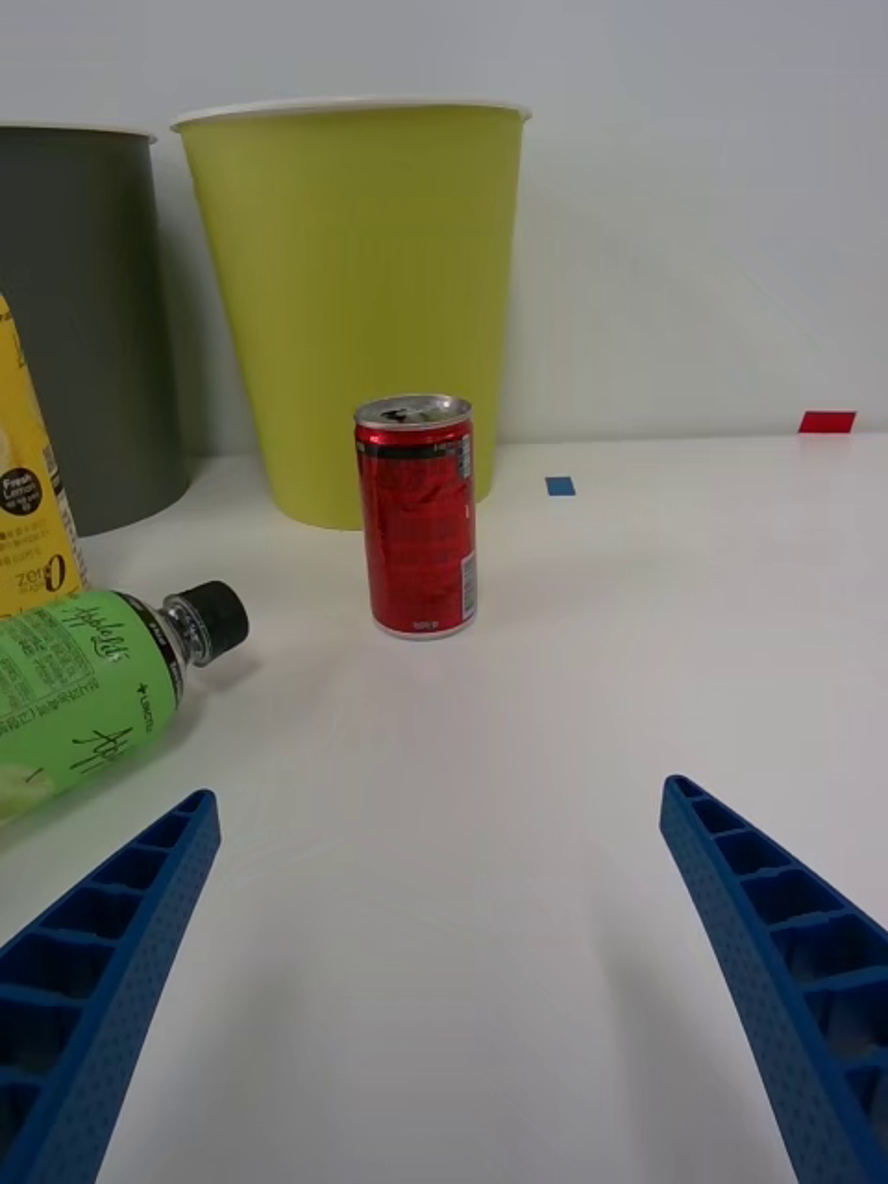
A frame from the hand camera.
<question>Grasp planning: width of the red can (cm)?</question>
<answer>About 5.0 centimetres, judging by the image.</answer>
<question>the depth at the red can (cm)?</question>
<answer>Maybe 31.3 centimetres.</answer>
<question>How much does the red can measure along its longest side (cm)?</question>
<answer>About 11.1 centimetres.</answer>
